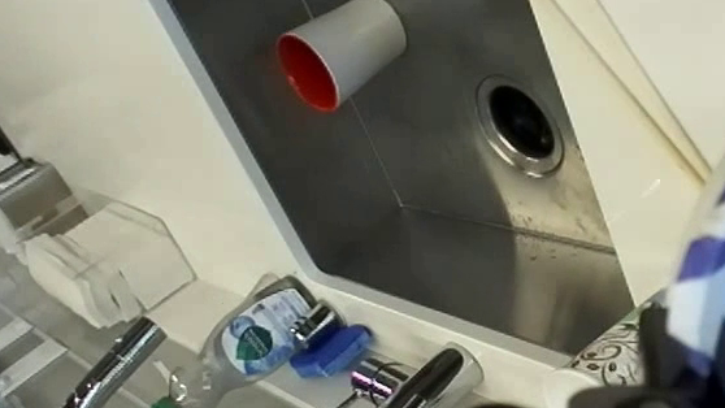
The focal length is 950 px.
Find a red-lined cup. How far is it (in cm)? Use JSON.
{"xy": [346, 43], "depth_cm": 96.0}
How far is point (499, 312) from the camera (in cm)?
99.9
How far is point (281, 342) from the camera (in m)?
1.098
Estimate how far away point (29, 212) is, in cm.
164.3
